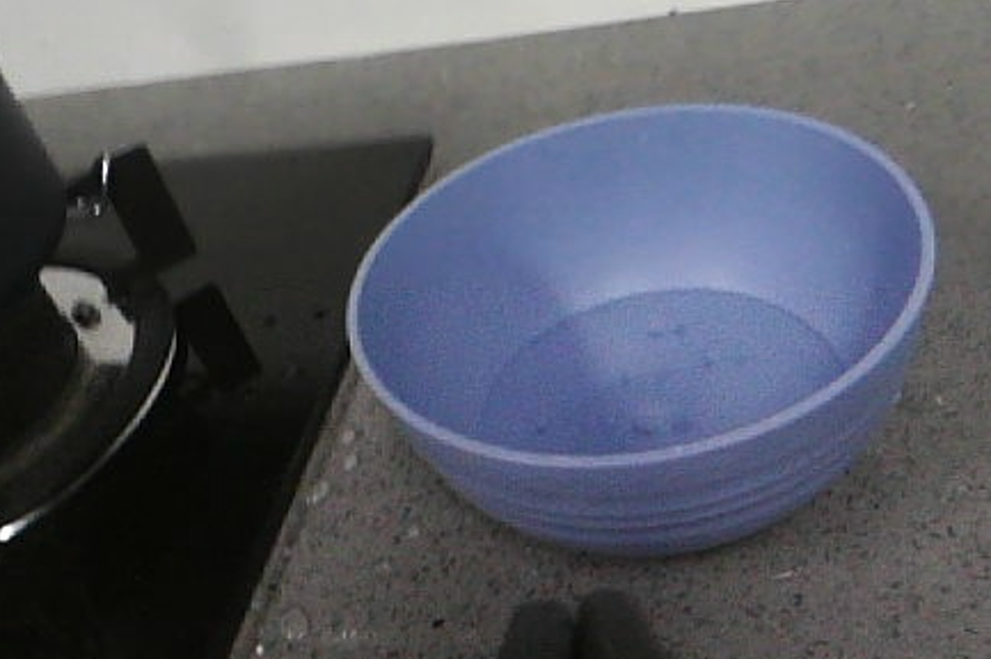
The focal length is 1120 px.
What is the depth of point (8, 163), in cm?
33.3
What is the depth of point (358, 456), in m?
0.353
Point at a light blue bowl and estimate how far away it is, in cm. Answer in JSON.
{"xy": [637, 326], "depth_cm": 35.0}
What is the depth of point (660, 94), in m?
0.491
